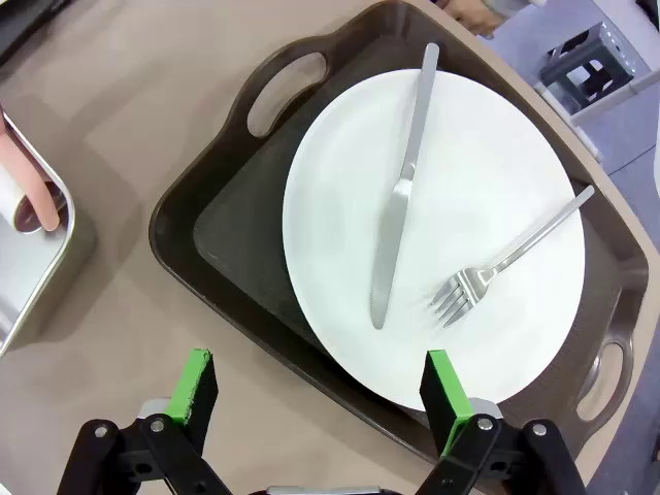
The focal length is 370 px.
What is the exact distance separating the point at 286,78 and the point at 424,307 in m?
0.20

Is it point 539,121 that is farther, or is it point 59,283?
point 539,121

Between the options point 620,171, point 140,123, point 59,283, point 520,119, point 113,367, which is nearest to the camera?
point 59,283

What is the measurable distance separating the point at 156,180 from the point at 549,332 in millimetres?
315

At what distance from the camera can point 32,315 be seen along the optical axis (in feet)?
0.55

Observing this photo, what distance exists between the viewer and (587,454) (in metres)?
0.28

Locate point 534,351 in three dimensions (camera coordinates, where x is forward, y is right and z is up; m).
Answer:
(0.253, 0.157, -0.075)

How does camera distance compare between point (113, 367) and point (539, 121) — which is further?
point (539, 121)

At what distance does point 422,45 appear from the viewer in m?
0.28

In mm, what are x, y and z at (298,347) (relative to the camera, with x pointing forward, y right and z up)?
(230, -21, -59)

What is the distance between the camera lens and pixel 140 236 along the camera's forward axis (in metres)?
0.23

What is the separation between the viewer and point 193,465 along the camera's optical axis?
3.05 inches

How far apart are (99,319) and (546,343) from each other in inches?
12.92

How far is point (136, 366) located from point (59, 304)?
0.07 metres

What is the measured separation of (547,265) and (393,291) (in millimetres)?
136

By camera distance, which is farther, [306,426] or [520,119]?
[520,119]

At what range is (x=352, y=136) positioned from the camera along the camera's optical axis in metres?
0.24

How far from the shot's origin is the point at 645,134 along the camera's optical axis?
5.041ft

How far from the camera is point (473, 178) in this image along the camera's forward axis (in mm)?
264

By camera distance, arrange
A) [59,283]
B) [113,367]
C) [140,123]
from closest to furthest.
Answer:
1. [59,283]
2. [113,367]
3. [140,123]

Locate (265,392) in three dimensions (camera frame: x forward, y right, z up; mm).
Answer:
(233, -43, -92)

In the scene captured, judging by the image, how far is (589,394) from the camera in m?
0.29

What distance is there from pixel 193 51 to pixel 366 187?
0.578 ft
